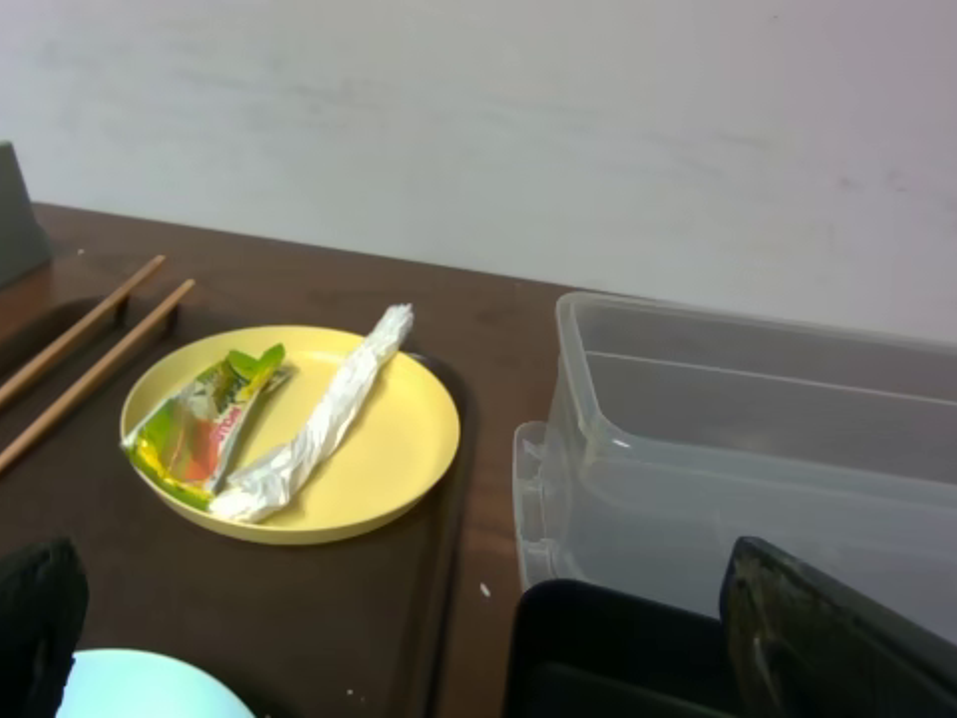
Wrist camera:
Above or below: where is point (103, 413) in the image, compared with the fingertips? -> In the image, point (103, 413) is above the fingertips.
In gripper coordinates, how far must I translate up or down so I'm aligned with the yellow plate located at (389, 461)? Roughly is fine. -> The up/down move of the end effector in its own frame that lines it up with the yellow plate located at (389, 461) is 13 cm down.
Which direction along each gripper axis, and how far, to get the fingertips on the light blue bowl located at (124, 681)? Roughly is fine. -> It's 8 cm left, 10 cm down and 6 cm forward.
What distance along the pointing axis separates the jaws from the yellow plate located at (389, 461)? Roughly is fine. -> Something like 23 cm.
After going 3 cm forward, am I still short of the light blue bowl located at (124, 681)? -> Yes.
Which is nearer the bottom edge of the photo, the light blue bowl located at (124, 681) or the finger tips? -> The light blue bowl located at (124, 681) is nearer the bottom of the photo than the finger tips.
